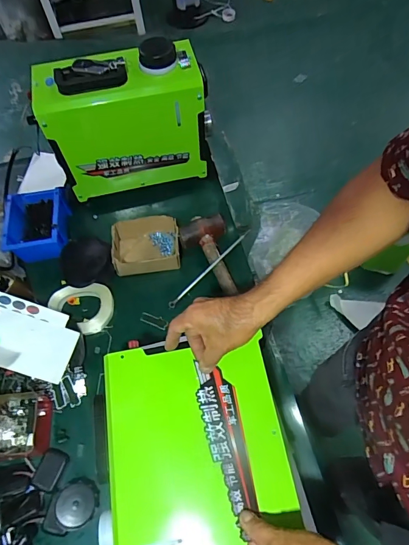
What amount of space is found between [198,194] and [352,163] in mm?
1385

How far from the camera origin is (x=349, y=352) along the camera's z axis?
26.63 inches

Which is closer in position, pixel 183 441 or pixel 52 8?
pixel 183 441

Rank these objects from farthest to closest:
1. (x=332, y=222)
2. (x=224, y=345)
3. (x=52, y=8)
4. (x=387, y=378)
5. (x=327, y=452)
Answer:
(x=52, y=8)
(x=327, y=452)
(x=224, y=345)
(x=332, y=222)
(x=387, y=378)

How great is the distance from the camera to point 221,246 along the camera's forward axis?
0.792 m

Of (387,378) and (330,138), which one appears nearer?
(387,378)

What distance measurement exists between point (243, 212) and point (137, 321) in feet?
3.717

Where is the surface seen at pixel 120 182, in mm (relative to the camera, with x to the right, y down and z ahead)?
(-185, -197, 819)

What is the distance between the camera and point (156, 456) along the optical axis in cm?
51.6

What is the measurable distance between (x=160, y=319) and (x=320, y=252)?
15.26 inches

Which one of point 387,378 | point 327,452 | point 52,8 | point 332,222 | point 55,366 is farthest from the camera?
point 52,8

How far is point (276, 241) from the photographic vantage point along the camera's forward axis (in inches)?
53.28

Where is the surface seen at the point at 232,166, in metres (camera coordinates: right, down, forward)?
(0.148, -0.563, 1.987)

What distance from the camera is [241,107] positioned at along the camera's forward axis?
2.091 metres

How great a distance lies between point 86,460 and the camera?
63.2 centimetres

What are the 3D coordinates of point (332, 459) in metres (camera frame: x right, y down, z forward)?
(0.377, 0.550, 1.096)

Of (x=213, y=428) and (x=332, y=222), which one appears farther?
(x=213, y=428)

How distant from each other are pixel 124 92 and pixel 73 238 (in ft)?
1.076

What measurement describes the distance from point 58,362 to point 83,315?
0.101 meters

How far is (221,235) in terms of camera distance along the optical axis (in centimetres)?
79.7

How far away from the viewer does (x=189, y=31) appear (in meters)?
2.502

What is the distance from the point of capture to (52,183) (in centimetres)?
94.0

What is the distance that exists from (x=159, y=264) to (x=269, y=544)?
49.9cm
